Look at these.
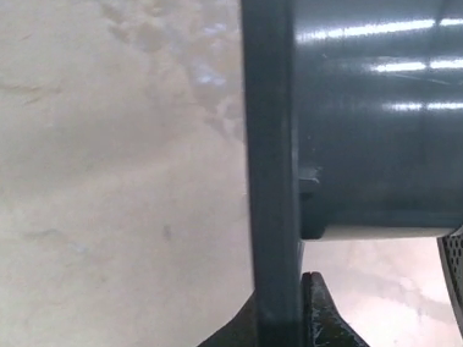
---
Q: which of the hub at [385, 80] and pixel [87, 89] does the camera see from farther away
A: pixel [87, 89]
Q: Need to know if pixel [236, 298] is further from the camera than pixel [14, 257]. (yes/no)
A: yes
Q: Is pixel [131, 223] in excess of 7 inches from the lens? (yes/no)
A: yes
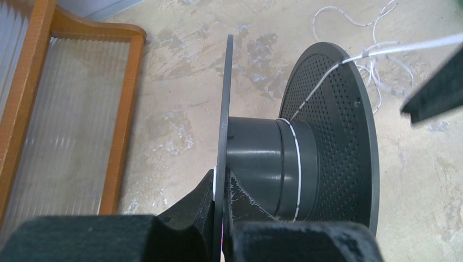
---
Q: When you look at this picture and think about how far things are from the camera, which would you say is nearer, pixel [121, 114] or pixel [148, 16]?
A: pixel [121, 114]
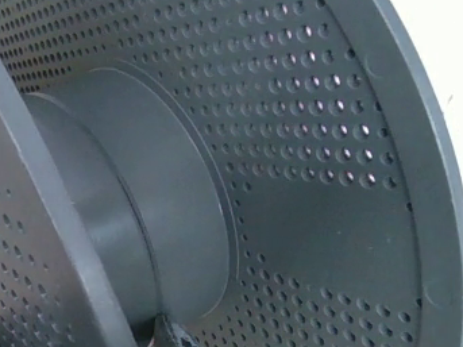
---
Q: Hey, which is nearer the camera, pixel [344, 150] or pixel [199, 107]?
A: pixel [344, 150]
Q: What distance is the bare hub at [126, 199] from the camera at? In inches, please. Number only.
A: 5.2
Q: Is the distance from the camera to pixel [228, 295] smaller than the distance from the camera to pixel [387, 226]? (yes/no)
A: no
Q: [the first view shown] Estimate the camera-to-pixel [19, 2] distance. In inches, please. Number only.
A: 12.4
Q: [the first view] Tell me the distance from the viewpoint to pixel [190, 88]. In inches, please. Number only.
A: 14.0
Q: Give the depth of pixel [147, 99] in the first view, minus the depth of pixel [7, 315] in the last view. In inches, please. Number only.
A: 9.7
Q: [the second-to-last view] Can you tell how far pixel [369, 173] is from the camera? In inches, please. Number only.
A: 4.0
